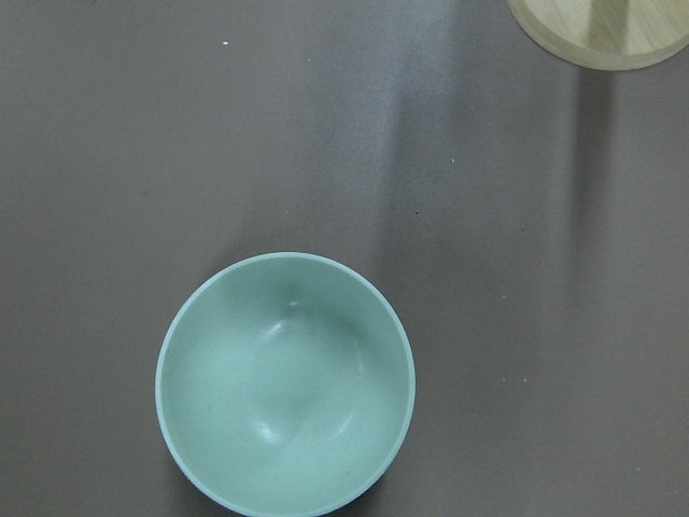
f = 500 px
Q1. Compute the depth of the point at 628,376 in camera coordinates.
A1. Depth: 30.8 cm.

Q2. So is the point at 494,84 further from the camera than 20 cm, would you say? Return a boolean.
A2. True

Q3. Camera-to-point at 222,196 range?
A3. 33.6 cm or so.

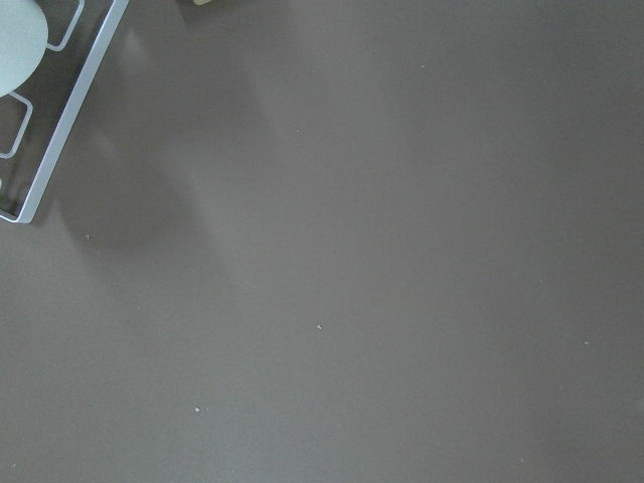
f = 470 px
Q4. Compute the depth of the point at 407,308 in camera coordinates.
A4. Depth: 33.2 cm.

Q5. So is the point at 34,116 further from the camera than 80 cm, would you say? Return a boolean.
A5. False

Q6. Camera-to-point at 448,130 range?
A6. 32.9 cm or so.

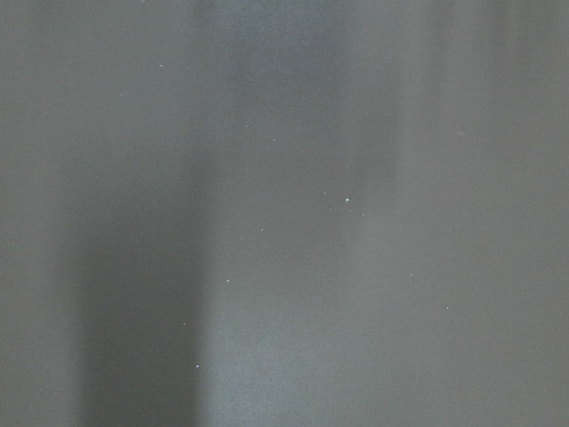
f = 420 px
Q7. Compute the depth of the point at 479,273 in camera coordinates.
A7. Depth: 34.7 cm.

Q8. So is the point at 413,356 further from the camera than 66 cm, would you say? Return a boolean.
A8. False

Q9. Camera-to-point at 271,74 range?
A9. 33.6 cm or so.

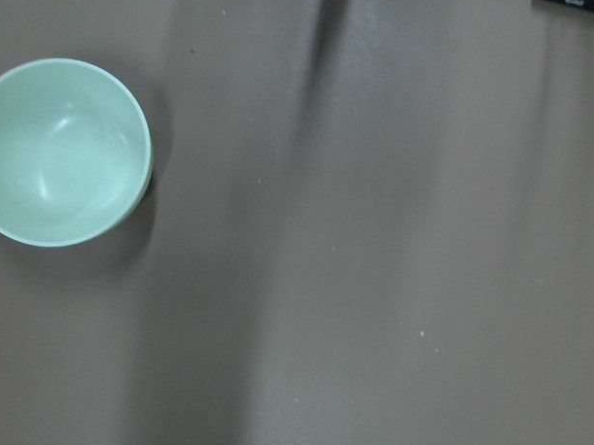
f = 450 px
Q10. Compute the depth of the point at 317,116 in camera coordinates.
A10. Depth: 38.3 cm.

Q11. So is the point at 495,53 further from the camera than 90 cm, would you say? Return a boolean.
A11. False

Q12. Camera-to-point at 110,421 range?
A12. 35.8 cm or so.

